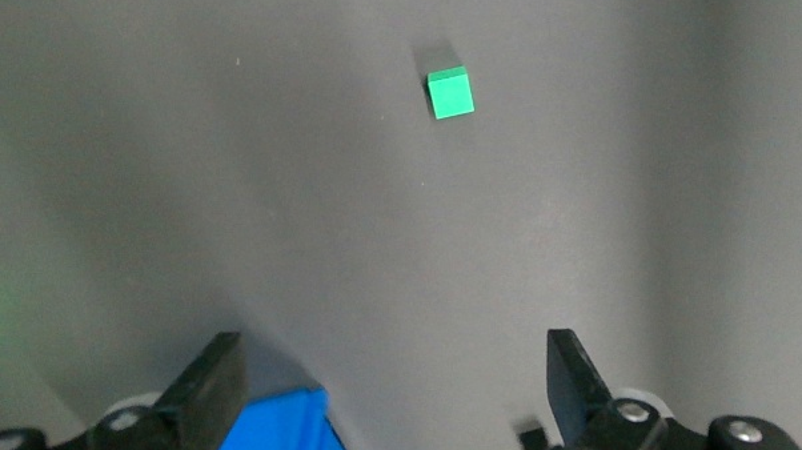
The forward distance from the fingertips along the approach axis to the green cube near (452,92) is 30.6 centimeters.
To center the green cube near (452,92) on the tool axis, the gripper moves 2.9 centimeters to the right and 10.4 centimeters up.
